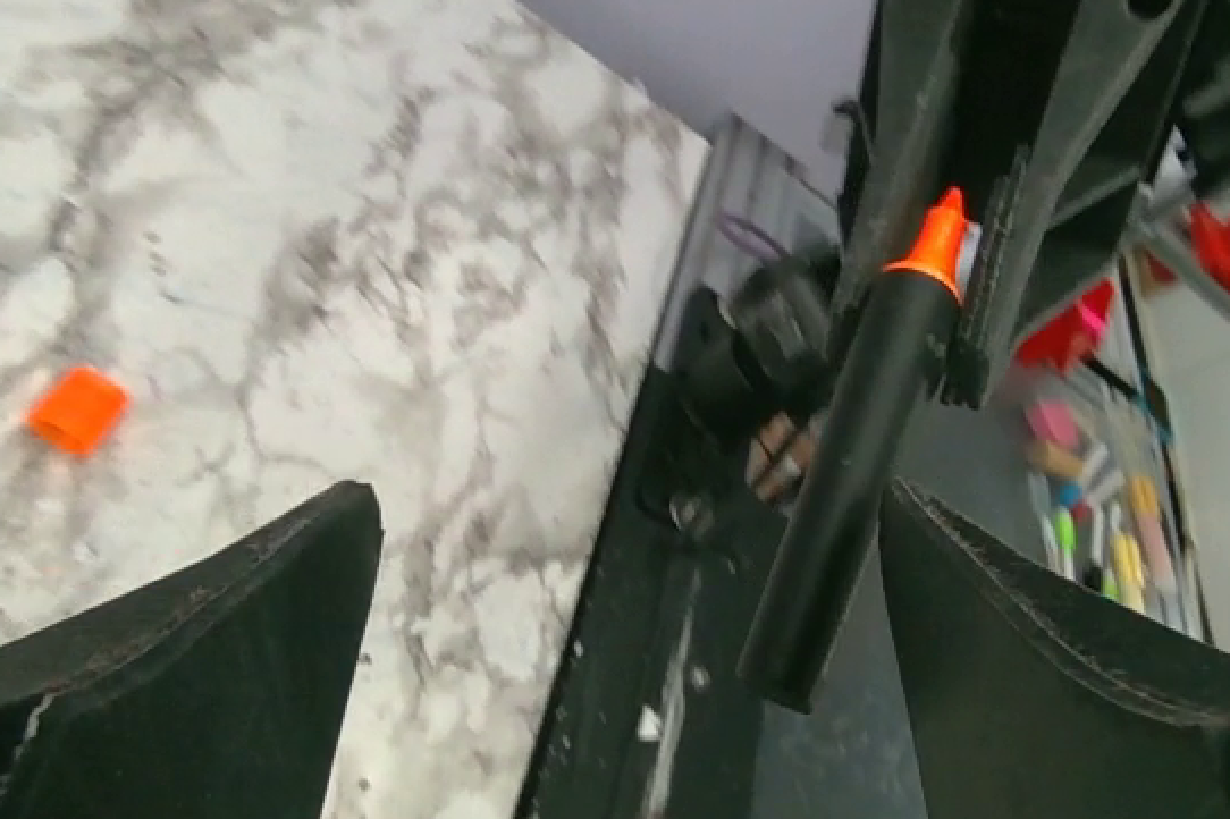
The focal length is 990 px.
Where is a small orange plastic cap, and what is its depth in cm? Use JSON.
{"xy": [73, 418], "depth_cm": 40.6}
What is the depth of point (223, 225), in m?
0.51
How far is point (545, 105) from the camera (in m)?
0.71
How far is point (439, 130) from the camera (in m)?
0.64
